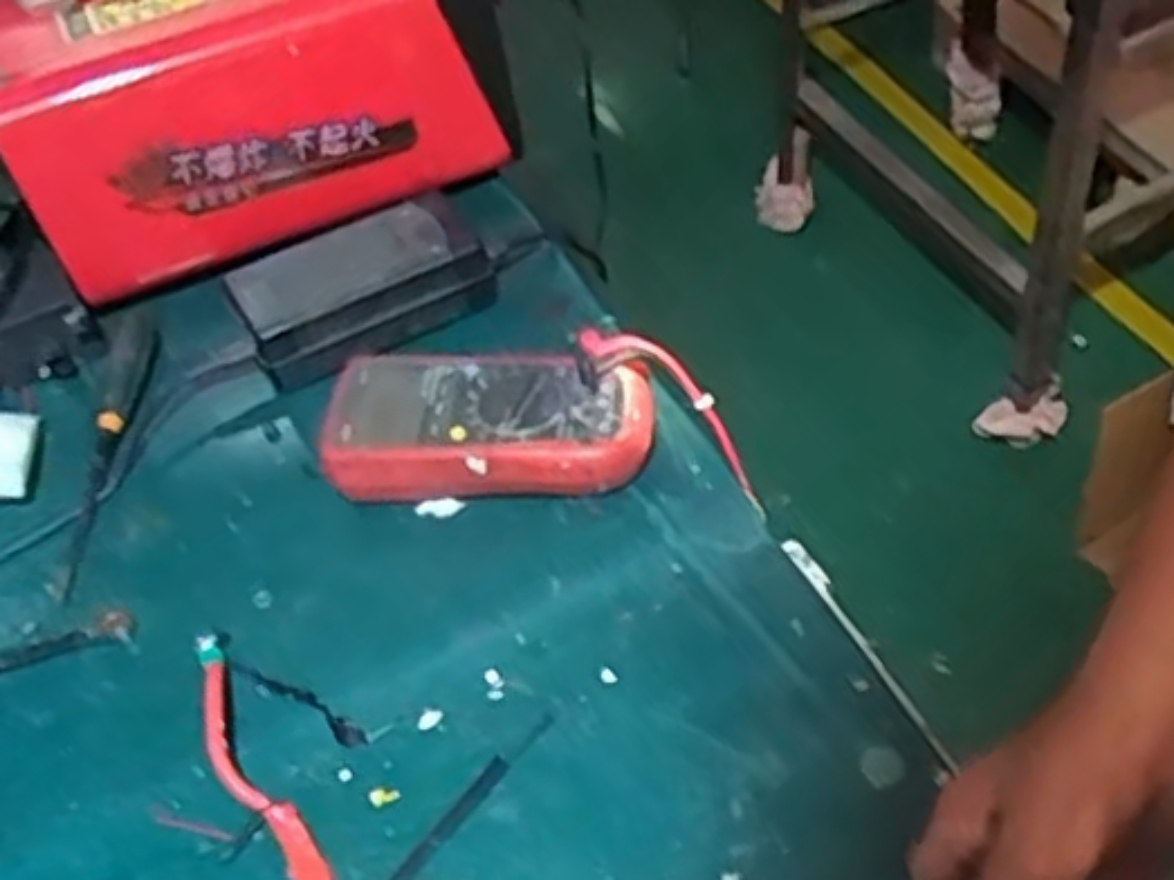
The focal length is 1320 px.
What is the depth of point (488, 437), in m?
0.72
